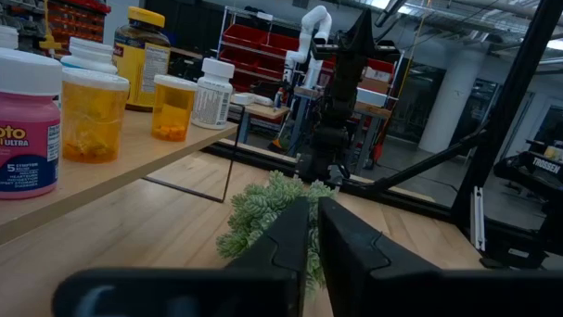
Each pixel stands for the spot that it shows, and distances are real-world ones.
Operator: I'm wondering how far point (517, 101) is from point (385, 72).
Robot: 260 centimeters
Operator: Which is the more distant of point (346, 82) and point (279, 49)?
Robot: Point (279, 49)
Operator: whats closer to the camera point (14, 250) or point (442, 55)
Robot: Point (14, 250)
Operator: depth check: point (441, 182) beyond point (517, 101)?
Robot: Yep
